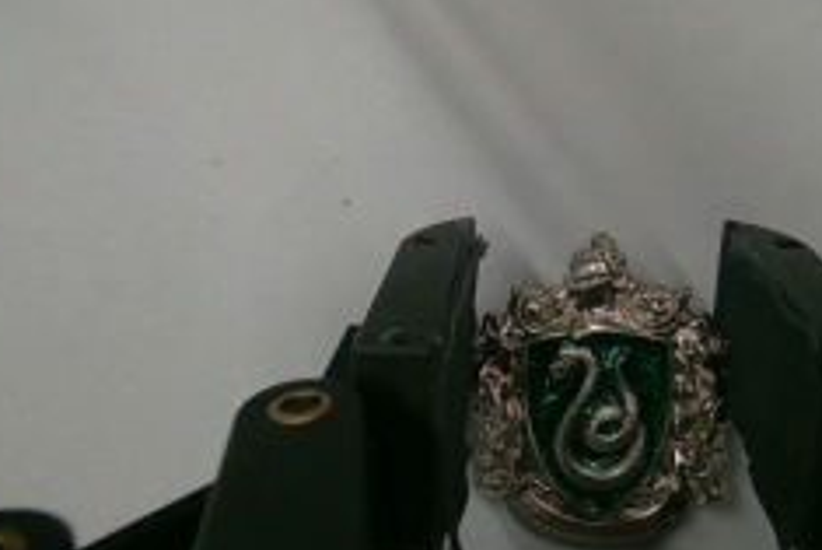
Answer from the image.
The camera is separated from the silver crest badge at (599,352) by 8.5 cm.
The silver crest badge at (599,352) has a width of 2.7 cm.
